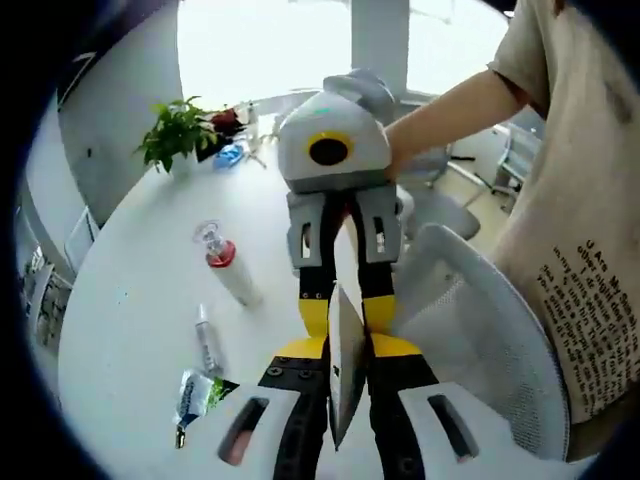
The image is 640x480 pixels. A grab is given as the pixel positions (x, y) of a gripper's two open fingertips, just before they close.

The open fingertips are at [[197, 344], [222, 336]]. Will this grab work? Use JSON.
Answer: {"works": true}

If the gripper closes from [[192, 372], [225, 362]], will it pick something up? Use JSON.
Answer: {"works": false, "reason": "off_balance"}

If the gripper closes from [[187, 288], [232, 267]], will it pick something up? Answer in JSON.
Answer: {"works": false, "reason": "misses"}

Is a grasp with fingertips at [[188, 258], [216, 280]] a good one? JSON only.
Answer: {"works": false, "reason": "slips"}

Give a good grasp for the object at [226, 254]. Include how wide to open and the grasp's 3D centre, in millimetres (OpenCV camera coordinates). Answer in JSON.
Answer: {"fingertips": [[199, 263], [234, 239]], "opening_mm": 56, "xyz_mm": [-156, 7, 233]}

